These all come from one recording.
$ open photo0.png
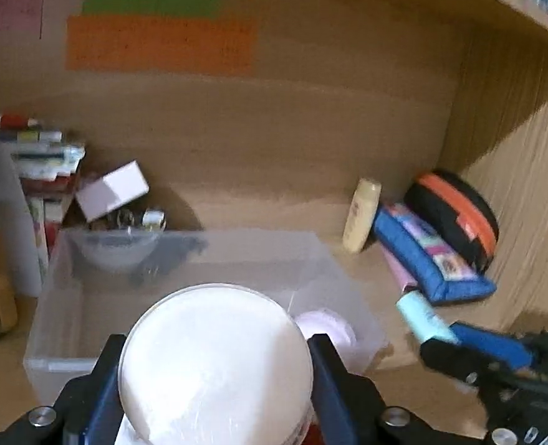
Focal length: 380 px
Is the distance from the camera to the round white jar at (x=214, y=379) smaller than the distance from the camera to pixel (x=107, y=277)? Yes
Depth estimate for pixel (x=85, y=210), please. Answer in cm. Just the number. 35.0
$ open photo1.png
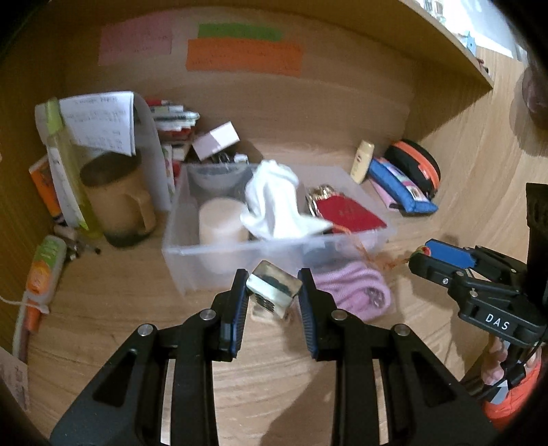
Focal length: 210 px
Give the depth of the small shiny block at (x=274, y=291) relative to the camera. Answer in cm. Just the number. 9.9
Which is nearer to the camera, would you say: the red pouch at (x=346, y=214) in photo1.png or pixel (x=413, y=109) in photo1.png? red pouch at (x=346, y=214) in photo1.png
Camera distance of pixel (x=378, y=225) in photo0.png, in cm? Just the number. 50.9
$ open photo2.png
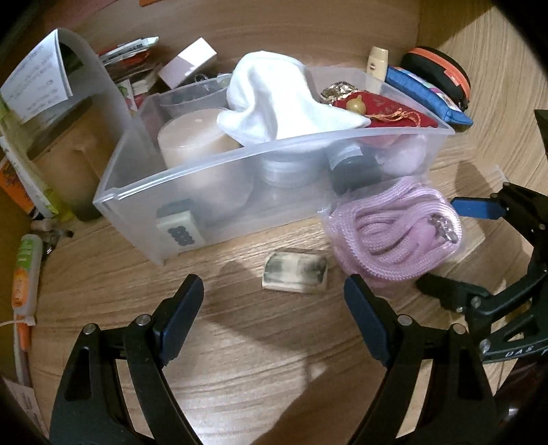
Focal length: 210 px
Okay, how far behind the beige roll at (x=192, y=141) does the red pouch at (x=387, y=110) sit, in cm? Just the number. 2.6
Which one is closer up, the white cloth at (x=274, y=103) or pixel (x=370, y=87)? white cloth at (x=274, y=103)
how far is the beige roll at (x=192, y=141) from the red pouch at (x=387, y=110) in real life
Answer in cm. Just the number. 14.8
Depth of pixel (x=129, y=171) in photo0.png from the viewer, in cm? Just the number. 35.8
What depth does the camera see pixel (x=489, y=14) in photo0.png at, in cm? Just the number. 31.6
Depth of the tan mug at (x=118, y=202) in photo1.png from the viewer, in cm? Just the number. 19.3
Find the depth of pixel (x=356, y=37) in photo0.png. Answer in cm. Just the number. 43.2
